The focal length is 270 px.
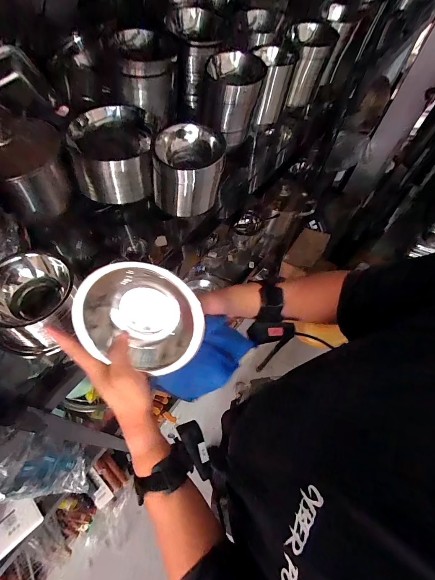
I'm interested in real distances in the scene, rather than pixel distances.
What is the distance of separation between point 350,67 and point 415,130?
659 mm

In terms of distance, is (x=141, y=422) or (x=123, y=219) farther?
(x=123, y=219)

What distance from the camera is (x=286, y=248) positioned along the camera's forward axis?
5.228ft

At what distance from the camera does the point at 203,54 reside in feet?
2.415

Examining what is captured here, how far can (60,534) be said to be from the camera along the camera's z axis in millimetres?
845

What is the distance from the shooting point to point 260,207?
1217 mm

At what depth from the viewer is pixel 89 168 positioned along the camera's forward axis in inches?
21.94

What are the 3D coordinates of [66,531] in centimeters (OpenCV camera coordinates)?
(-59.2, 94.8, 85.4)

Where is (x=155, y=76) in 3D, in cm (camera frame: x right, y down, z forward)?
(-13.9, -43.7, 63.7)

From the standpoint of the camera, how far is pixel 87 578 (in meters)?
0.966

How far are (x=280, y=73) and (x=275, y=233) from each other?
59.6cm

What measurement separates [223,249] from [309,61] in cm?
54.2

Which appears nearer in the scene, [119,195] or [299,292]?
[299,292]

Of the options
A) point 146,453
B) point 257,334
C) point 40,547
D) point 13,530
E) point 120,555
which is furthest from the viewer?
point 120,555

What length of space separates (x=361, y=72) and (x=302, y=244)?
754 millimetres

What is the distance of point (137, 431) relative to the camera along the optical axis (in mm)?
279

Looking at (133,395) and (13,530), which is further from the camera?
(13,530)

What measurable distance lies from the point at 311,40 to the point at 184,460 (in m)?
0.980

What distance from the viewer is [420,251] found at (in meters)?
1.080

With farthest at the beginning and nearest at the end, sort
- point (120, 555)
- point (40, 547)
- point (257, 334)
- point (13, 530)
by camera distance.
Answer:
point (120, 555), point (40, 547), point (13, 530), point (257, 334)

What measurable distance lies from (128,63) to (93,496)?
4.451 ft

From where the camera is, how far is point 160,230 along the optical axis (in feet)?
3.450

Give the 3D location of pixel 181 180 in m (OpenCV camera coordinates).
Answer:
(-0.072, -0.189, 0.523)
